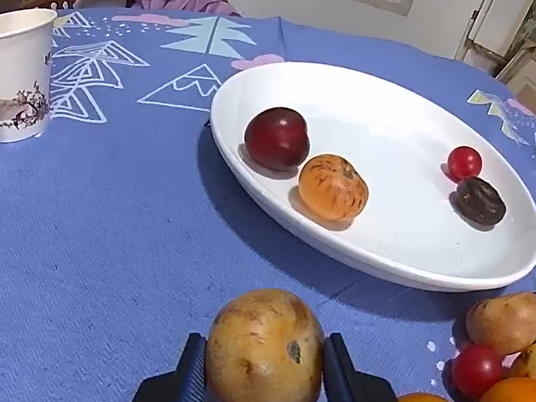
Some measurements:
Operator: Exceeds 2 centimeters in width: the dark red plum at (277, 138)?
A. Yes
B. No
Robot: A
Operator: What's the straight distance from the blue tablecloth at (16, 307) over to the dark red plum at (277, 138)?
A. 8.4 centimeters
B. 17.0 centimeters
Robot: B
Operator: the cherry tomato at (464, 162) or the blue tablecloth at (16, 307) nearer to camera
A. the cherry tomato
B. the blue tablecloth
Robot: B
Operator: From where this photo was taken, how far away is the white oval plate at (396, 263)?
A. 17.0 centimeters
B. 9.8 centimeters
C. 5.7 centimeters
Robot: A
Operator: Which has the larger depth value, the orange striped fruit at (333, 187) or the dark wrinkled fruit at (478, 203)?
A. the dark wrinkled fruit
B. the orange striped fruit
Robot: A
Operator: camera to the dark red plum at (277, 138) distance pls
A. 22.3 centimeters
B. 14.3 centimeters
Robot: A
